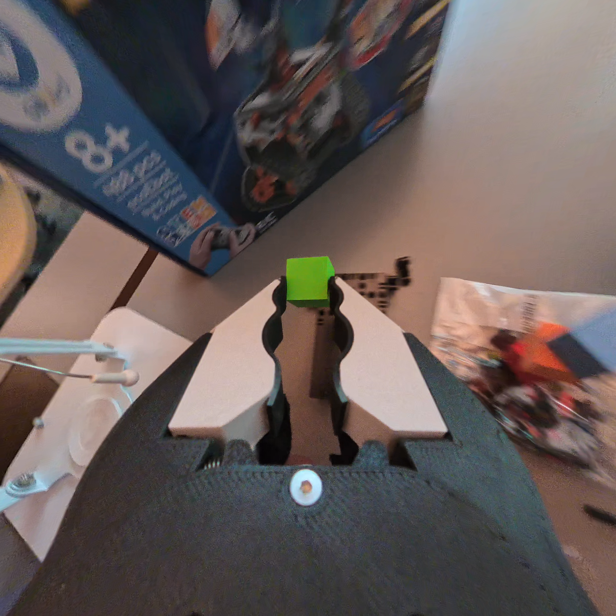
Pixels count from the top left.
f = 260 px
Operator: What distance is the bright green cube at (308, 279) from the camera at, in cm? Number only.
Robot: 14.8
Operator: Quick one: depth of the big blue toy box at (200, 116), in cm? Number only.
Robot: 16.1
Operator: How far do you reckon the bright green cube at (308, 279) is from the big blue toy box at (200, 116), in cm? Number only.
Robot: 12.4
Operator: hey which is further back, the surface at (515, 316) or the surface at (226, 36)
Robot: surface at (515, 316)
